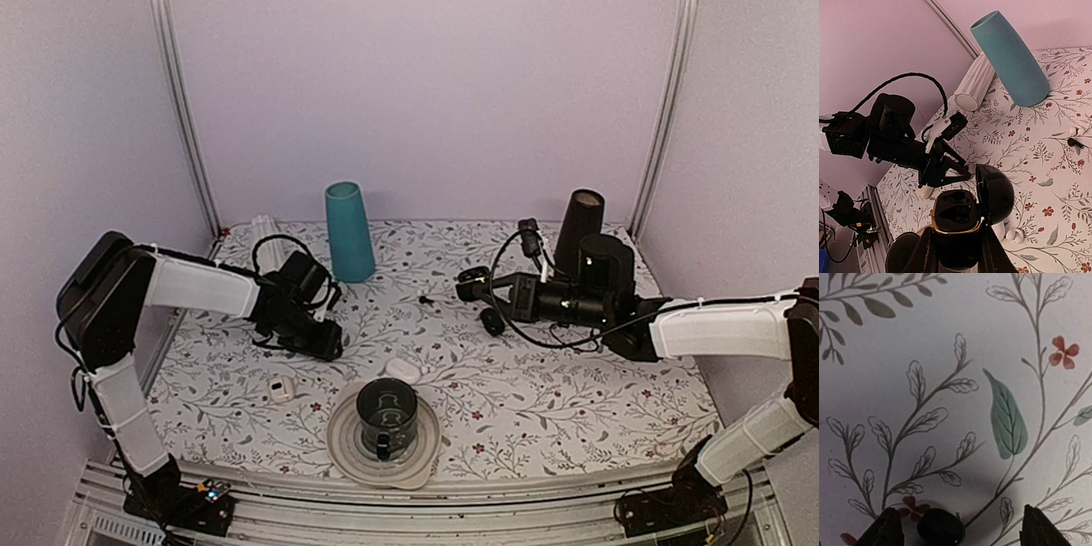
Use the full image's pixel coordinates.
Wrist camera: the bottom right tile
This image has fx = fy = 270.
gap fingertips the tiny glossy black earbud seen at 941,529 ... 0.009 m.
